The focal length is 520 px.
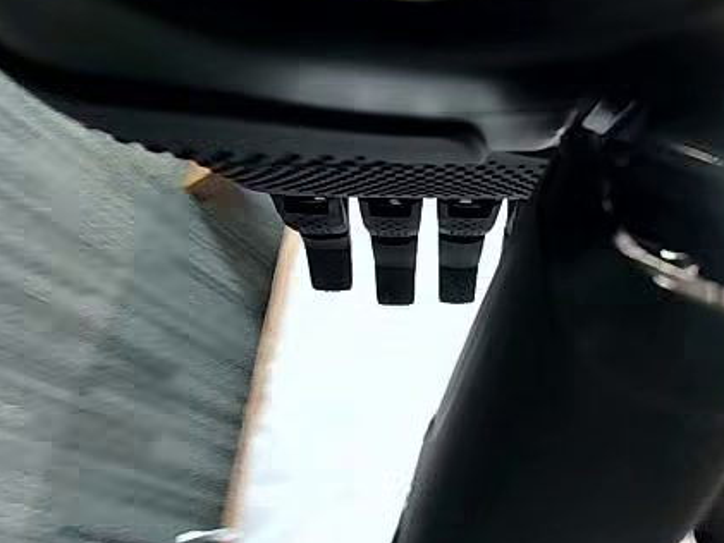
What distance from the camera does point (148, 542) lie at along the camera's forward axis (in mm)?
737

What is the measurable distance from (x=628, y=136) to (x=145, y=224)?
3.107 ft

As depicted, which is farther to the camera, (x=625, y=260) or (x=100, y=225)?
(x=100, y=225)

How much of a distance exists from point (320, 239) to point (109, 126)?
0.108m

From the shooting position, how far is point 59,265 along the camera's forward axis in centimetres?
79.1

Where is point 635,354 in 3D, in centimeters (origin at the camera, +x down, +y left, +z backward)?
(1.0, -3.3, -5.9)

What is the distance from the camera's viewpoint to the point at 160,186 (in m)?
0.977

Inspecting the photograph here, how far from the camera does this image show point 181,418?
84.2 cm

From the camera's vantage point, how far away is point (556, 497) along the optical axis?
2.92 inches

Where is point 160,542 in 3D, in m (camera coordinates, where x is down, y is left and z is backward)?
(0.375, 0.274, -0.749)

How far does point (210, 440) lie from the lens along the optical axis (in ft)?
2.844

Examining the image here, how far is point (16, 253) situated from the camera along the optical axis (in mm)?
752

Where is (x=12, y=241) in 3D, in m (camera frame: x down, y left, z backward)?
(-0.037, 0.449, -0.754)

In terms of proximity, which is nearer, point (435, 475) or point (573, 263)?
point (573, 263)

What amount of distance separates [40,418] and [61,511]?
0.379 ft

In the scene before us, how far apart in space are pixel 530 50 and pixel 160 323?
894 millimetres

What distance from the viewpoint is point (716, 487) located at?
67 mm

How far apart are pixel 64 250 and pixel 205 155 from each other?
82.5cm

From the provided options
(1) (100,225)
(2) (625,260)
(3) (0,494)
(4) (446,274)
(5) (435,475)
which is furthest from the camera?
(1) (100,225)

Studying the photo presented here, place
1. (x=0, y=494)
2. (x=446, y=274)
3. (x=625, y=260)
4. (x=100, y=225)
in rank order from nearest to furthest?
1. (x=625, y=260)
2. (x=446, y=274)
3. (x=0, y=494)
4. (x=100, y=225)

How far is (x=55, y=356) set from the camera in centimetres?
74.1

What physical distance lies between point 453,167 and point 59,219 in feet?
2.822

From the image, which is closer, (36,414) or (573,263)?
(573,263)
